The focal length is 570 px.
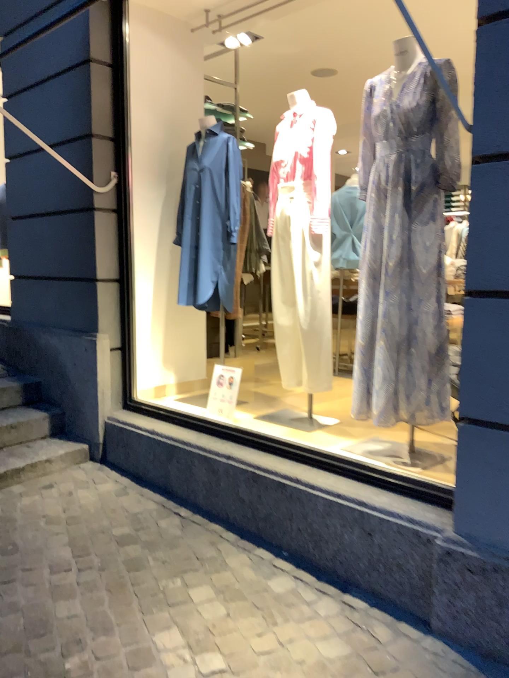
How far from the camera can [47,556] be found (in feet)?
7.58

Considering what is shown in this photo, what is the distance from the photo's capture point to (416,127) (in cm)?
231

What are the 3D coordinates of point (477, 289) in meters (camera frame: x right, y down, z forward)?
(0.68, -0.13, 1.72)

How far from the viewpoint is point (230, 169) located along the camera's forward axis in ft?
10.7

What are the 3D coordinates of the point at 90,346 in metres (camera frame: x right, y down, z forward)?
(-0.98, 0.09, 3.38)

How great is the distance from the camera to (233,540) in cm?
249

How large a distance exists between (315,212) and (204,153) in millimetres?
906

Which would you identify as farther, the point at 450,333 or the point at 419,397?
the point at 419,397

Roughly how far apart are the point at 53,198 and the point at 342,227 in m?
2.14

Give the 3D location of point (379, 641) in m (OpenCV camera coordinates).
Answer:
(0.41, 1.01, 1.85)

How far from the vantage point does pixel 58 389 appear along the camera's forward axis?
365 centimetres

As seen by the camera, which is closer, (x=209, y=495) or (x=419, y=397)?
(x=419, y=397)

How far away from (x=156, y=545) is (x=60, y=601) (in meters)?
0.48

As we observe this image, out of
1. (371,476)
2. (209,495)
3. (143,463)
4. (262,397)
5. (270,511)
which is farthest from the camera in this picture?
(262,397)

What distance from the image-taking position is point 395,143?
92.5 inches

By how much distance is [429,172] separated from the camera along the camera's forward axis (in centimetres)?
231

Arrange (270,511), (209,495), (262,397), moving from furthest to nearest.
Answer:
(262,397) > (209,495) > (270,511)

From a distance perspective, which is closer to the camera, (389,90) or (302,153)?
(389,90)

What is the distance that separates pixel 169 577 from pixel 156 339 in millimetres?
1770

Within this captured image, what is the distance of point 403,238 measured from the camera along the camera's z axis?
239 cm

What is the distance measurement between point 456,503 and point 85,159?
9.25 ft

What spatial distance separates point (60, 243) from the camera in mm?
3555

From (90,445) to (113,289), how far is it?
0.96 meters
